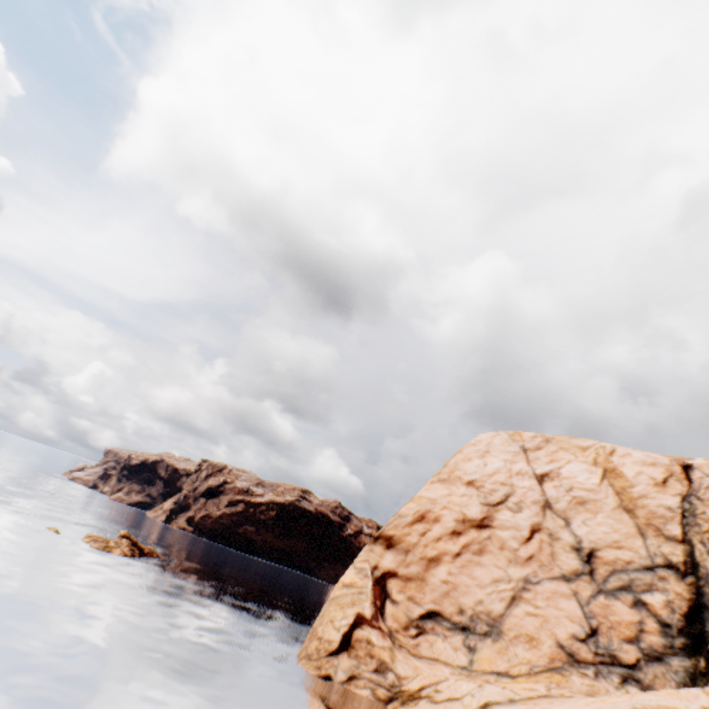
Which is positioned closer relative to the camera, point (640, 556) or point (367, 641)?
point (367, 641)

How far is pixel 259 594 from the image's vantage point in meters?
54.6

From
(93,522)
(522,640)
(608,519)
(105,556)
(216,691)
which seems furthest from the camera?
(93,522)

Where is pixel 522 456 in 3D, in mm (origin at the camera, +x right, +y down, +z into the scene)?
(19187, 12064, 53063)

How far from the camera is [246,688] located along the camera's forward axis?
1030 inches

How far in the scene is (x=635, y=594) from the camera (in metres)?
37.9

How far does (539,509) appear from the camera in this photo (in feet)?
154

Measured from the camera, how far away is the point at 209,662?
28040 millimetres

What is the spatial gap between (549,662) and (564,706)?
1361 centimetres

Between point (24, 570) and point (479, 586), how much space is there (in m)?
38.0

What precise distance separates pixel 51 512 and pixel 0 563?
1327 inches

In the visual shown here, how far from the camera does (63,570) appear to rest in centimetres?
3664

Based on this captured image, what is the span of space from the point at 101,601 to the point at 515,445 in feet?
146

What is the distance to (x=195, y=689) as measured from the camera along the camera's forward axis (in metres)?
23.7

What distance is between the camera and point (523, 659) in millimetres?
36398

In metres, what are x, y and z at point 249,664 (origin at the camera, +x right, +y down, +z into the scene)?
(-7.13, 20.98, 30.17)

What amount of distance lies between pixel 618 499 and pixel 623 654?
43.2ft

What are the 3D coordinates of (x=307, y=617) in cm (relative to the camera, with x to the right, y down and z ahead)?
(-542, 3004, 5113)

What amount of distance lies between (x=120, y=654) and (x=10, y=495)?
178ft

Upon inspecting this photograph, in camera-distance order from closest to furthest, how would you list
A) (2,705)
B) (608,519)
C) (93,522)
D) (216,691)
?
(2,705) → (216,691) → (608,519) → (93,522)

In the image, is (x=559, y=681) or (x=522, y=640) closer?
(x=559, y=681)

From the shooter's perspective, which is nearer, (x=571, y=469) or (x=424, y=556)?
(x=424, y=556)

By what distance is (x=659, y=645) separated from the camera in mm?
34774
